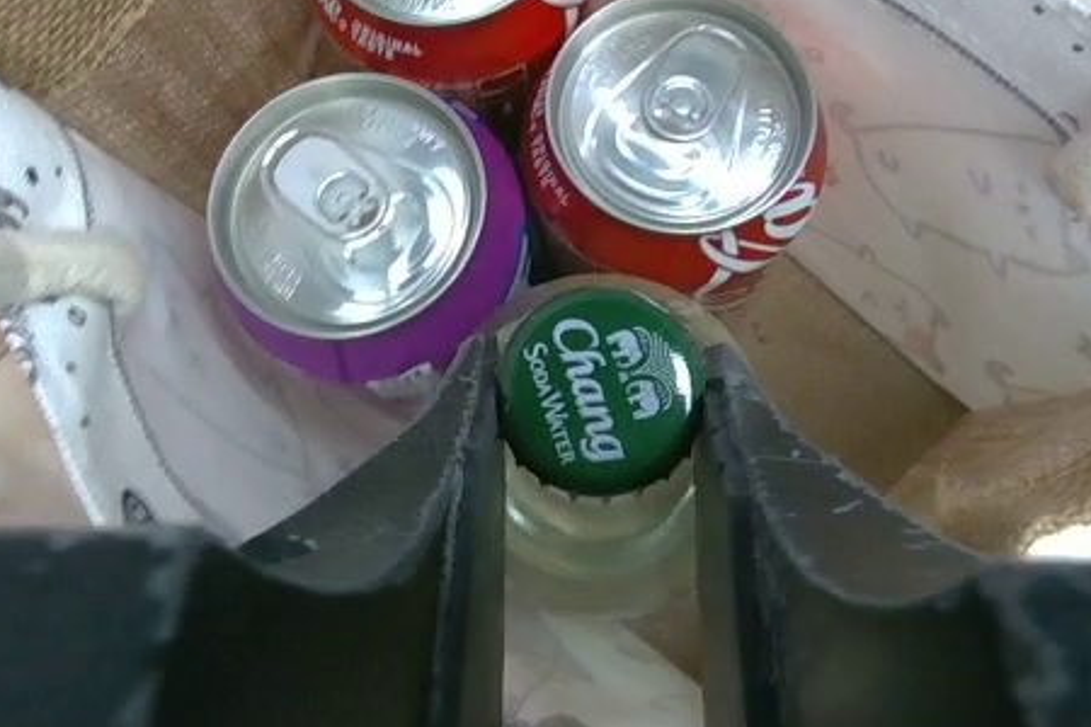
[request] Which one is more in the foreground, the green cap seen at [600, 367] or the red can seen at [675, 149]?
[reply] the green cap
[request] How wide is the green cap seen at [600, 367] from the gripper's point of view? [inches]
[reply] 1.0 in
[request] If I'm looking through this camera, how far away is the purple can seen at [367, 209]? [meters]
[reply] 0.182 m
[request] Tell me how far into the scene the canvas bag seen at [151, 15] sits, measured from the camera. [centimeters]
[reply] 19.1 cm
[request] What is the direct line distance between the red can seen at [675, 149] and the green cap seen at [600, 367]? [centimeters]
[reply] 7.8 cm
